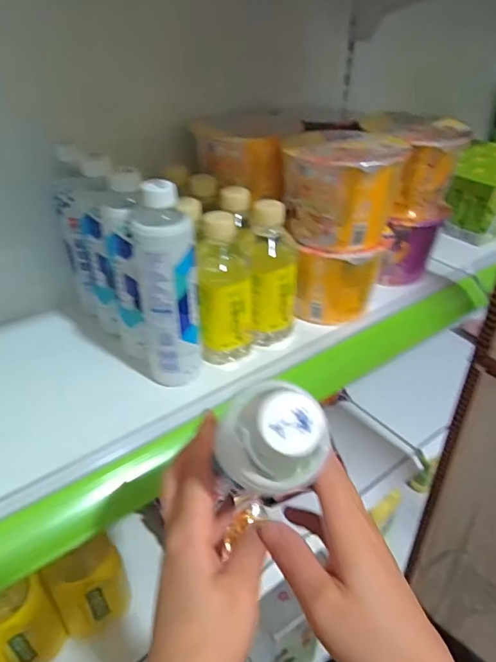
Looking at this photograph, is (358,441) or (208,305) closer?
(208,305)

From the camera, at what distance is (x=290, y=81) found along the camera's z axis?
916mm

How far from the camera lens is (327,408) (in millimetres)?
1010

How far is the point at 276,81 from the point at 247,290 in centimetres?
59.3

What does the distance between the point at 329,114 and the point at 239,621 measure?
83.5 centimetres

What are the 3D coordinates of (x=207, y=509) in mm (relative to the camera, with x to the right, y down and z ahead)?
(-22, 98, 264)

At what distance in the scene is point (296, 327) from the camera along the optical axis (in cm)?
61.8

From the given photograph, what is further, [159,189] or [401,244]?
[401,244]

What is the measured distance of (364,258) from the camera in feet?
1.821

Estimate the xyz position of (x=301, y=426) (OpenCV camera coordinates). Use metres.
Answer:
(0.024, 0.043, 0.219)

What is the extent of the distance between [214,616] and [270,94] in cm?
93.5

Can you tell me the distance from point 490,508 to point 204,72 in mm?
962

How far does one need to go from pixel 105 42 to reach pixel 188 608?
0.739m

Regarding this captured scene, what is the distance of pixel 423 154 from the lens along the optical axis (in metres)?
0.587

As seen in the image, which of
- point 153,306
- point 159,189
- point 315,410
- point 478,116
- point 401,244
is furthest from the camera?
point 478,116

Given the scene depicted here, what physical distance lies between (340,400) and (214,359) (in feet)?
1.815

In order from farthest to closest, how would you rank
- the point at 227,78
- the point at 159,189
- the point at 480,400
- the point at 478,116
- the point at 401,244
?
the point at 478,116, the point at 227,78, the point at 480,400, the point at 401,244, the point at 159,189

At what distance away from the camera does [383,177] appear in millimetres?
517

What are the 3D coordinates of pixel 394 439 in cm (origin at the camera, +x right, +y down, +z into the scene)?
(29.9, 22.2, 98.0)

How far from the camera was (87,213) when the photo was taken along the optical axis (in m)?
0.511

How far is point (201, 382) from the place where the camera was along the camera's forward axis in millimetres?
554

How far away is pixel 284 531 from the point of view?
0.275 meters

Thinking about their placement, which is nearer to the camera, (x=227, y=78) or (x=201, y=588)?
(x=201, y=588)
